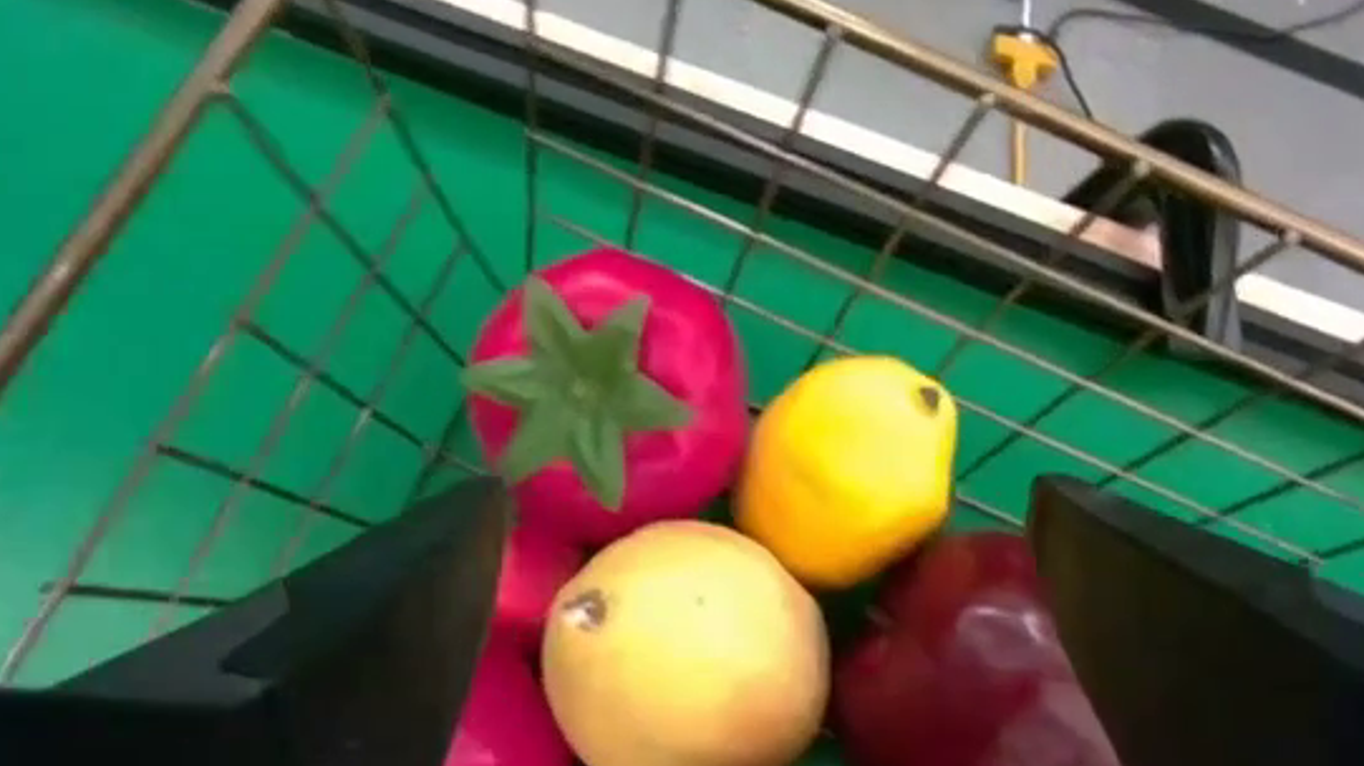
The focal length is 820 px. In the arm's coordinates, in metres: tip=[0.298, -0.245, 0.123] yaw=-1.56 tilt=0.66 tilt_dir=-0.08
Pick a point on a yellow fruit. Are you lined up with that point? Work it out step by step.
Yellow fruit: at (850, 457)
Going straight down, the gripper lands at: (742, 559)
Offset right in the picture ≈ 0.024 m
Offset up in the picture ≈ 0.023 m
Picture right, in the arm's axes = (cos(yaw), sin(yaw)) = (cos(-1.56), sin(-1.56)) = (0.011, -1.000)
Picture up, in the arm's axes = (-sin(yaw), cos(yaw)) = (1.000, 0.011)
Move = offset right × picture right + offset up × picture up = 0.024 × (0.011, -1.000) + 0.023 × (1.000, 0.011) = (0.023, -0.024) m
Target = tip + move = (0.298, -0.245) + (0.023, -0.024) = (0.321, -0.269) m
Distance to move = √(0.023² + (-0.024)²) = 0.033 m
Lined up (within 0.02 m)? 0.033 ≥ 0.02, so no
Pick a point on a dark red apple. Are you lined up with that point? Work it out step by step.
Dark red apple: at (961, 714)
Going straight down, the gripper lands at: (742, 559)
Offset right in the picture ≈ 0.045 m
Offset up in the picture ≈ -0.030 m
Picture right, in the arm's axes = (cos(yaw), sin(yaw)) = (cos(-1.56), sin(-1.56)) = (0.011, -1.000)
Picture up, in the arm's axes = (-sin(yaw), cos(yaw)) = (1.000, 0.011)
Move = offset right × picture right + offset up × picture up = 0.045 × (0.011, -1.000) + (-0.030) × (1.000, 0.011) = (-0.030, -0.045) m
Target = tip + move = (0.298, -0.245) + (-0.030, -0.045) = (0.268, -0.290) m
Distance to move = √((-0.030)² + (-0.045)²) = 0.054 m
Lined up (within 0.02 m)? 0.054 ≥ 0.02, so no
